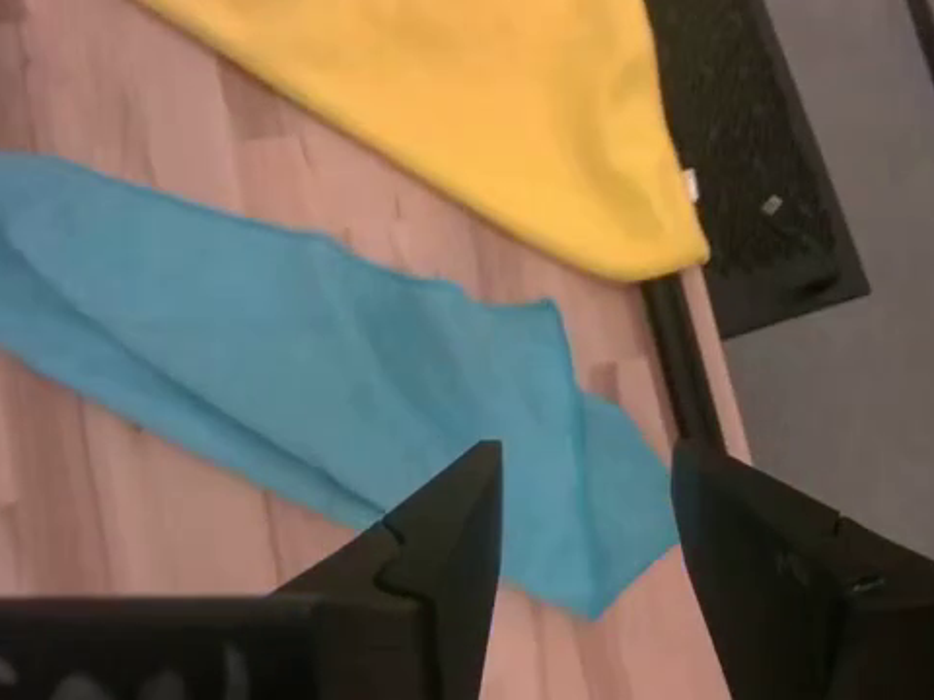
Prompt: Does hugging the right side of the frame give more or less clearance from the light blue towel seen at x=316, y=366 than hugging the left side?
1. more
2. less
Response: 1

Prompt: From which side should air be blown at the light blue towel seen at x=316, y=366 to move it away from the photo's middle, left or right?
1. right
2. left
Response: 1

